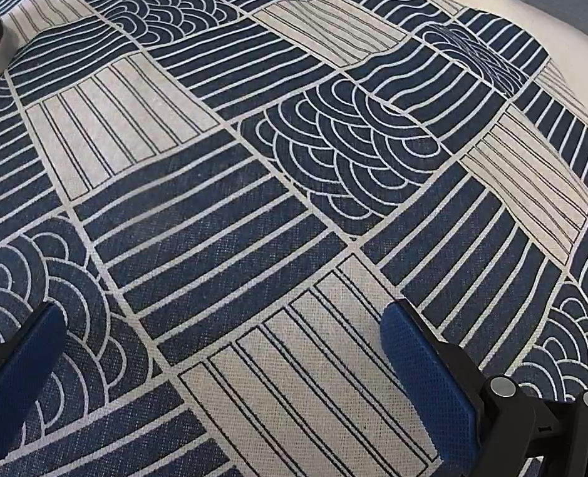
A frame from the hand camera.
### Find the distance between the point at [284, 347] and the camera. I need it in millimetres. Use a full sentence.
The camera sees the point at [284, 347] at a depth of 115 mm.

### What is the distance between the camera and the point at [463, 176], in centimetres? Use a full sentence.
In camera coordinates, the point at [463, 176] has a depth of 16.1 cm.

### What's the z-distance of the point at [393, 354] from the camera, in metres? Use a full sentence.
The range from the camera to the point at [393, 354] is 0.111 m.

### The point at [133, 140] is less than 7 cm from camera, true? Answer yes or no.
no

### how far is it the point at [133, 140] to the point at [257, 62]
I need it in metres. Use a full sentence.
As the crow flies, the point at [133, 140] to the point at [257, 62] is 0.079 m.

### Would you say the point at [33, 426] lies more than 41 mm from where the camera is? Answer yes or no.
yes

